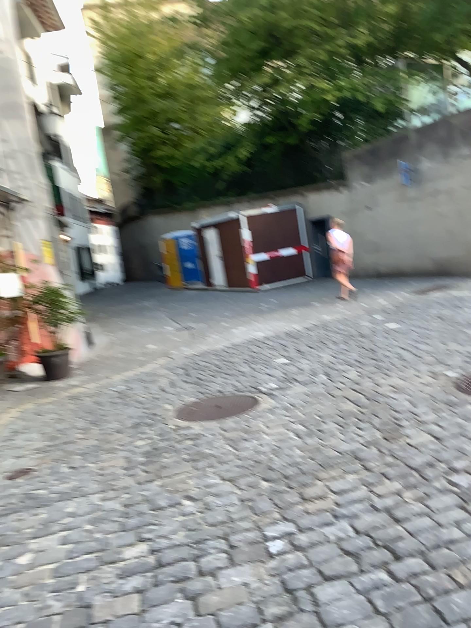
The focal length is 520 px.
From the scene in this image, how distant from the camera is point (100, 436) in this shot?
160 inches

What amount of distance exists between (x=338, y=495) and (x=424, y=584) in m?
0.73

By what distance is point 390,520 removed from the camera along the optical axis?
7.48ft

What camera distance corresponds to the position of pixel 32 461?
12.3ft

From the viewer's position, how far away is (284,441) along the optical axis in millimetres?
3389

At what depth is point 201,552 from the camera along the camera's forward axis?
2.26m

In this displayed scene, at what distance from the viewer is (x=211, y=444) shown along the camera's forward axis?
139 inches

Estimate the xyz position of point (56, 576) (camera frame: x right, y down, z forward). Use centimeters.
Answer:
(-77, 116, 225)

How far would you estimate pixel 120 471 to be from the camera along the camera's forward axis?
329 centimetres

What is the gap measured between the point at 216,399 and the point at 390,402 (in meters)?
1.50

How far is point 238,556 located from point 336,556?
409 millimetres

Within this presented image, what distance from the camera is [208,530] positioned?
2436 mm

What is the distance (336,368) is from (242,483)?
231cm

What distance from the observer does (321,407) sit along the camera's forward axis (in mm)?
3916

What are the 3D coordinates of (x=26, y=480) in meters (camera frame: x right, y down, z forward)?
(-1.34, 1.12, 3.38)

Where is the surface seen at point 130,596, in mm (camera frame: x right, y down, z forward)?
(-409, 1133, 2043)
